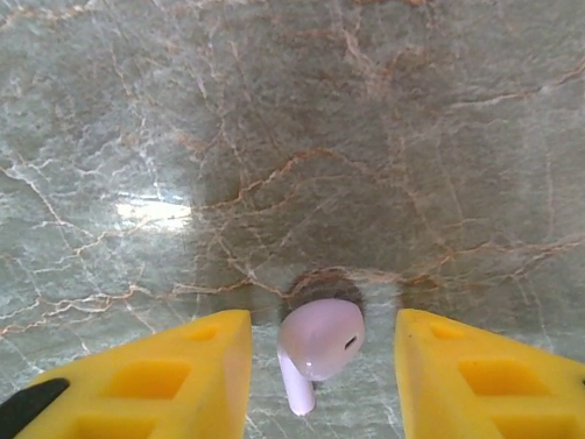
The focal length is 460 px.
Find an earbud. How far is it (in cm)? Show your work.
Location: (321, 335)
Opposite edges: (281, 325), (340, 371)
Apparent size = √((340 - 281)² + (371 - 325)²) = 75 px
Actual size ≈ 1.5 cm
Depth = focal length × actual size / apparent size = 460 × 1.5 / 75 = 9.2 cm
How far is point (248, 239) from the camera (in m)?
0.091
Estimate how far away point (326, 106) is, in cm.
7.9
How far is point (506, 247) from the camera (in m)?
0.088
